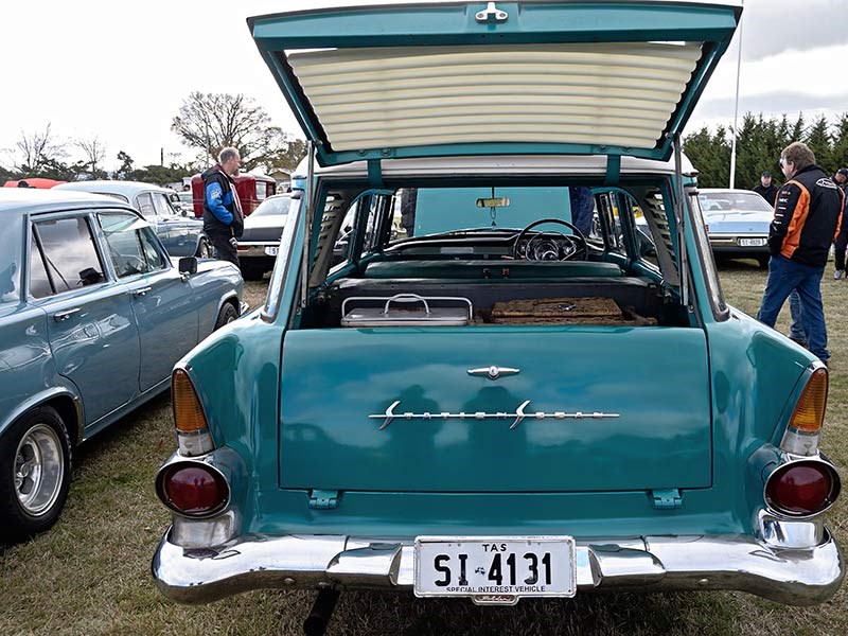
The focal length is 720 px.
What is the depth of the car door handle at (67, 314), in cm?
374.0
